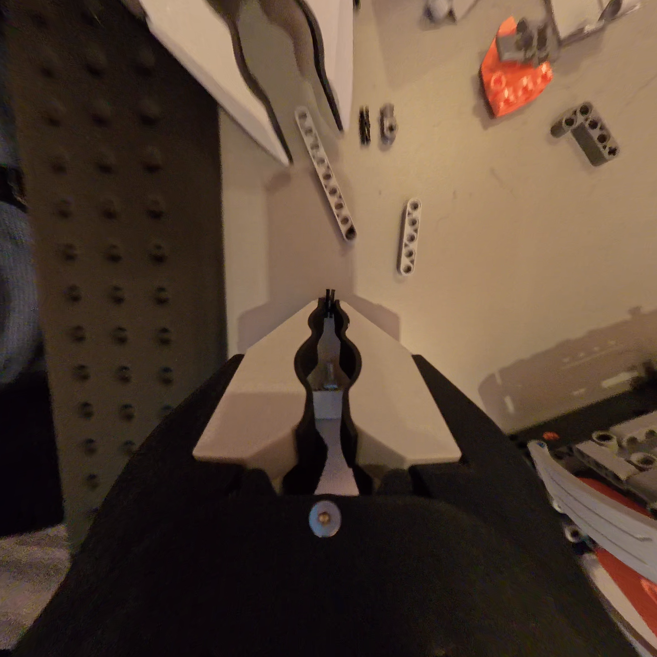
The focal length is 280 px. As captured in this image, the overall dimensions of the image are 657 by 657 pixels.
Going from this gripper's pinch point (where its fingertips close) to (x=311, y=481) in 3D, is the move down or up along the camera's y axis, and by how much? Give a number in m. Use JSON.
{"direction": "down", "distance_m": 0.108}

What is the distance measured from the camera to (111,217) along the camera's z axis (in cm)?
14.0

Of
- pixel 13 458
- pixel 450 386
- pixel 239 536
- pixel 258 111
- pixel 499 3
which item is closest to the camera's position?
pixel 239 536

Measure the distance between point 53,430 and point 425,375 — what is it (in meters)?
0.242

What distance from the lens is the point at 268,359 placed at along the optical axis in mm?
92

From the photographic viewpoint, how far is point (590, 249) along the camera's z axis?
0.149 meters

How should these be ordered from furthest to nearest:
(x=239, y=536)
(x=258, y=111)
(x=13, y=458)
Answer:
1. (x=13, y=458)
2. (x=258, y=111)
3. (x=239, y=536)

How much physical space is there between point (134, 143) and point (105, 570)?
16.9 centimetres

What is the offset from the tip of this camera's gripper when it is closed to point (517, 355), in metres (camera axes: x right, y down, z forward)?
(0.108, 0.030, 0.005)

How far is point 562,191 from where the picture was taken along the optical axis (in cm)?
14.6

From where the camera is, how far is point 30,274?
17.1 cm

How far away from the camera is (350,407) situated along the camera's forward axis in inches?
2.99

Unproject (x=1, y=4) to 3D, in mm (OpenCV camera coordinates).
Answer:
(-154, -152, 129)

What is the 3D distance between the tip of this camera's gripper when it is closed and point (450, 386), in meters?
0.085

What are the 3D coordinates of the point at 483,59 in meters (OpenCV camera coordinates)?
(0.079, -0.137, 0.140)

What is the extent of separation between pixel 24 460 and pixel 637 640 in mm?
312

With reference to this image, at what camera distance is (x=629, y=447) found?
0.119 meters

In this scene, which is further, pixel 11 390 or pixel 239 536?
pixel 11 390

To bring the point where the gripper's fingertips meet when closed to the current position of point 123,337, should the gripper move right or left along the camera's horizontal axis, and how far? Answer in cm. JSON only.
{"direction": "left", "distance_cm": 11.1}

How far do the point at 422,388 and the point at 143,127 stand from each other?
6.83 inches

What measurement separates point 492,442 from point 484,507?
0.017m

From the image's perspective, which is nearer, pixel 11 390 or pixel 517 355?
pixel 517 355

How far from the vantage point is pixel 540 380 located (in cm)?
15.8

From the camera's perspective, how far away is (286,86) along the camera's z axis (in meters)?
0.147

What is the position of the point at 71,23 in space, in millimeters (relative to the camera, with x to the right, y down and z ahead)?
(-121, -143, 129)

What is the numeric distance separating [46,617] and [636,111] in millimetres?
269
